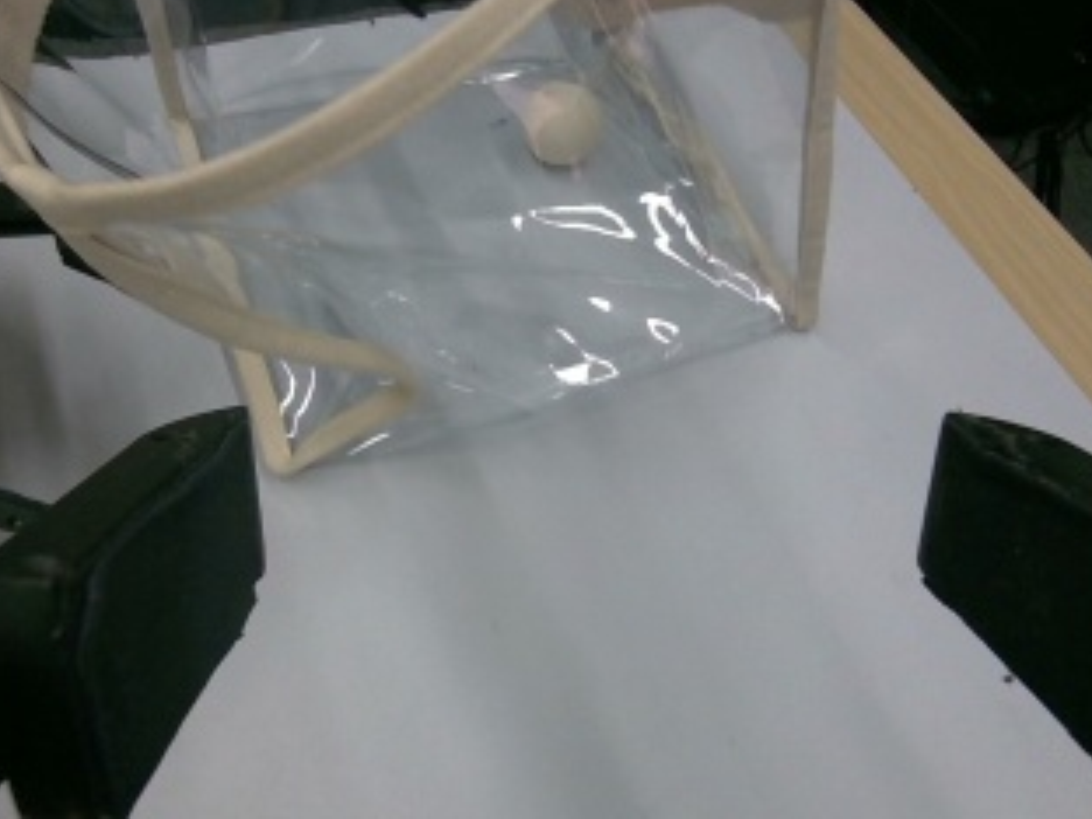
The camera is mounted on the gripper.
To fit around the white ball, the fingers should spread 41 mm.
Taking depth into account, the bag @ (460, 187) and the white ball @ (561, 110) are 79 mm apart.
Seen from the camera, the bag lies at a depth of 376 mm.
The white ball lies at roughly 408 mm from the camera.
